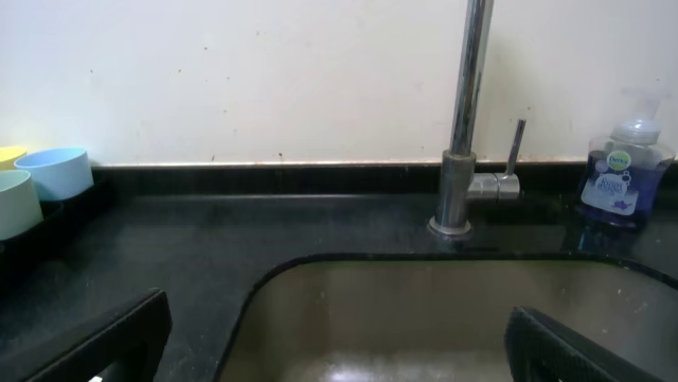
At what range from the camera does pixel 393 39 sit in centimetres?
46.9

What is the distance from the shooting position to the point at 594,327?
1.224ft

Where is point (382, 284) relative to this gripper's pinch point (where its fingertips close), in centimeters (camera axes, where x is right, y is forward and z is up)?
(5.2, 29.5, -7.2)

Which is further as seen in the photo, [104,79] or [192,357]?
[104,79]

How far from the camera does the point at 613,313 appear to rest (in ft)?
1.224

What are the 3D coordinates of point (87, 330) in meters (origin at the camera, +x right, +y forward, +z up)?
(-0.052, 0.072, -0.029)

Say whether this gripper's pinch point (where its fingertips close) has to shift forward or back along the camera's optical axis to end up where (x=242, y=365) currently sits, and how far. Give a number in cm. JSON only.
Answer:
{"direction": "forward", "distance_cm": 18.7}

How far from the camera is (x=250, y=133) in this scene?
20.89 inches

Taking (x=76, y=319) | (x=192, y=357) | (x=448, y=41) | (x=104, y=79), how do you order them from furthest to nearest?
(x=104, y=79), (x=448, y=41), (x=76, y=319), (x=192, y=357)

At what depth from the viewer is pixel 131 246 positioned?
0.435 m

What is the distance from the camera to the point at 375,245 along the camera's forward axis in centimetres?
42.0

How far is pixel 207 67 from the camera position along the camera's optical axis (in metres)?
0.493

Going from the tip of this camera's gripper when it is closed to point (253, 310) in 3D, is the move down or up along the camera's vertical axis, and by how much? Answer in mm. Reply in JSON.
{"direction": "down", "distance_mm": 80}

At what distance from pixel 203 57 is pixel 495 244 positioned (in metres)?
0.460

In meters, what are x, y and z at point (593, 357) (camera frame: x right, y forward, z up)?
(0.050, 0.067, -0.032)

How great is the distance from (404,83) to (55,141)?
0.554 m

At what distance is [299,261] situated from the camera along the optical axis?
1.287ft

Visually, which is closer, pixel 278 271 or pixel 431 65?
pixel 278 271

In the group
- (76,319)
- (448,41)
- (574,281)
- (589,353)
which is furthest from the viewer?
(448,41)

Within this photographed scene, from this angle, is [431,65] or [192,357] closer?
[192,357]

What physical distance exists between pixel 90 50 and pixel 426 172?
51.7cm

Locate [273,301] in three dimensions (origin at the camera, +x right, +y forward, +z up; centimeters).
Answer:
(-6.6, 36.1, -11.2)

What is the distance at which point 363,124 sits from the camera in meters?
0.519

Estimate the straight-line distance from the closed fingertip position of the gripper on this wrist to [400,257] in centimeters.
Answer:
31.2

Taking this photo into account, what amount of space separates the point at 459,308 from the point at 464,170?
15.9 centimetres

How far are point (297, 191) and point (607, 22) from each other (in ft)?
1.603

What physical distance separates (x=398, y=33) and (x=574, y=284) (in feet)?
1.239
